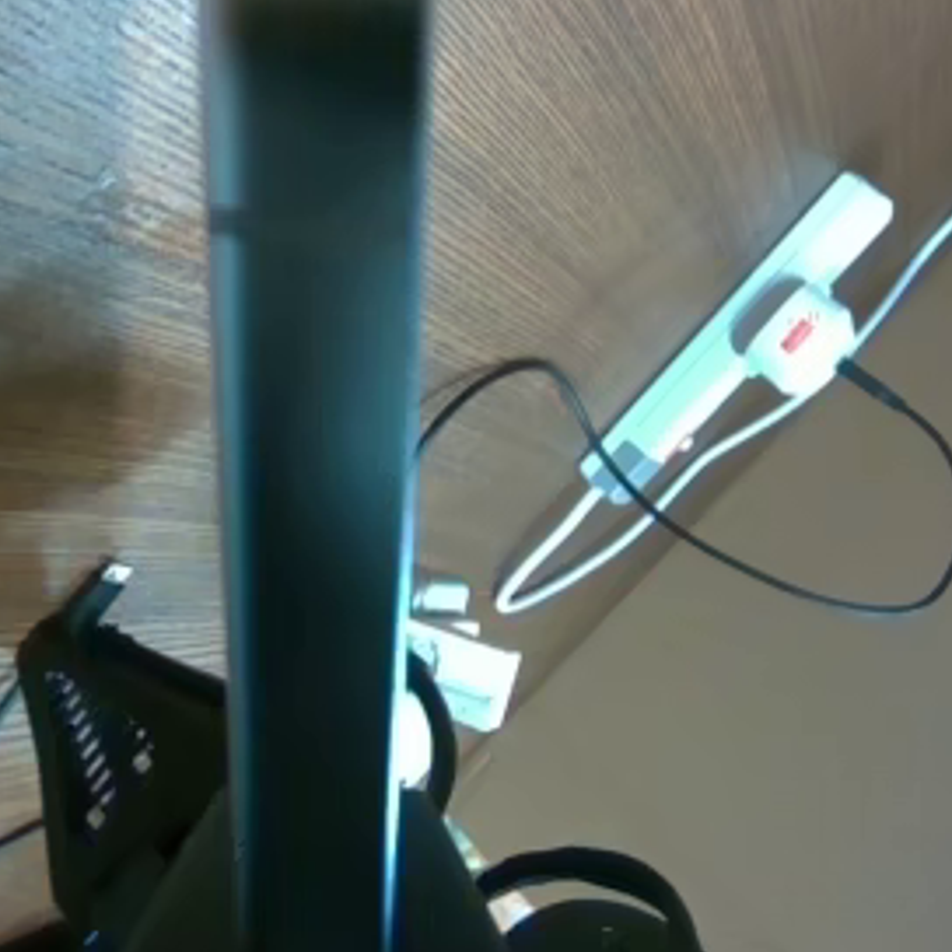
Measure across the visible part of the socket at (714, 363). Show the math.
Physical size ≈ 18.8 cm
Edge pixels: (621, 467), (874, 187)
Apparent size = √((874 − 621)² + (467 − 187)²) = 377 px
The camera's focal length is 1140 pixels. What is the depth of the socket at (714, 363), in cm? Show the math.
Depth = focal length × physical size ÷ apparent size = 1140 × 18.8 ÷ 377 = 56.8 cm
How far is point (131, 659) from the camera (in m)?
0.328
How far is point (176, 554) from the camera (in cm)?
36.2
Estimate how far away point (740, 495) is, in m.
0.959
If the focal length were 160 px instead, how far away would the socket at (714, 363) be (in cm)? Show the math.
Depth = focal length × physical size ÷ apparent size = 160 × 18.8 ÷ 377 = 8.0 cm
